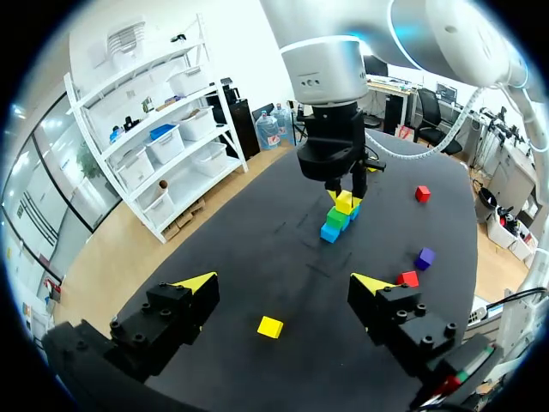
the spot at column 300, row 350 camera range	9.0in
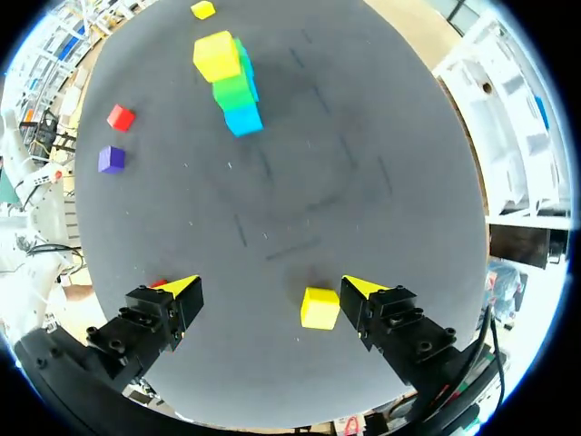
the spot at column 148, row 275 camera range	7.8in
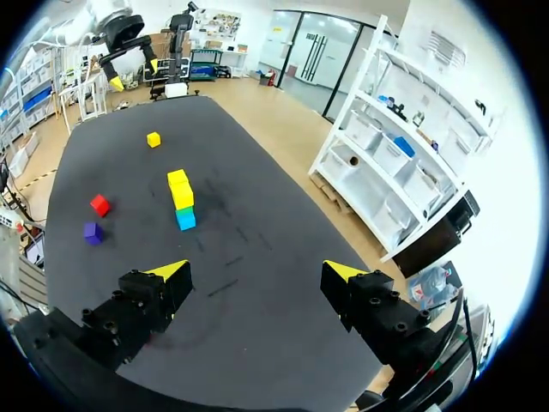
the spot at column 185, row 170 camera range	16.4in
